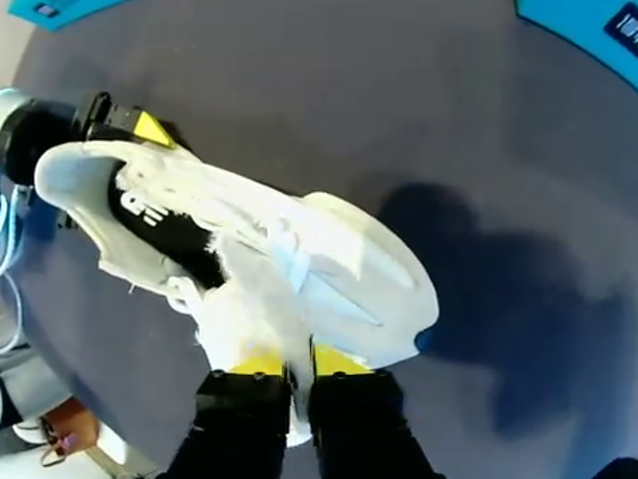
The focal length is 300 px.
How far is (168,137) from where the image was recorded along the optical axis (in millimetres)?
212

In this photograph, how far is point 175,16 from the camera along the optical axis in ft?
0.761

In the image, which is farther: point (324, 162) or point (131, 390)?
point (131, 390)

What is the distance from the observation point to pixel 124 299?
0.879 ft

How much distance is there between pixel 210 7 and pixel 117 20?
0.178m

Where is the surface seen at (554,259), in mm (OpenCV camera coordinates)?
(187, 17, 180)

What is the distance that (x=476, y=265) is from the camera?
0.195m

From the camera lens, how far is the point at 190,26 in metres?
0.228

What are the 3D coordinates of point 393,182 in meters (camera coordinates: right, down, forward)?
(0.053, -0.040, 0.204)

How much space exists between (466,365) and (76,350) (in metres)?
0.489

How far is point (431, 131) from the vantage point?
7.69 inches

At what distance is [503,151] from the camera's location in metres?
0.184

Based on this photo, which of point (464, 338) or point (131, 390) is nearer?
point (464, 338)

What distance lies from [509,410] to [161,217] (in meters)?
0.339

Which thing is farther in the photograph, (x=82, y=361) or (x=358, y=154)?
(x=82, y=361)

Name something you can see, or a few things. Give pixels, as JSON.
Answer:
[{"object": "tongue", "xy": [262, 309]}]

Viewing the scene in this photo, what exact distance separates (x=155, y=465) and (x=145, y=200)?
1.296 feet

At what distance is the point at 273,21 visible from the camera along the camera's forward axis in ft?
0.693
